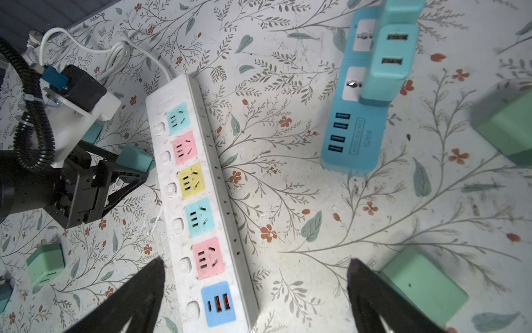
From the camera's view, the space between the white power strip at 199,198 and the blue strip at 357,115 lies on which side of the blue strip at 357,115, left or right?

Left

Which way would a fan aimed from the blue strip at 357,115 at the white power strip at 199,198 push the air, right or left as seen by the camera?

Left

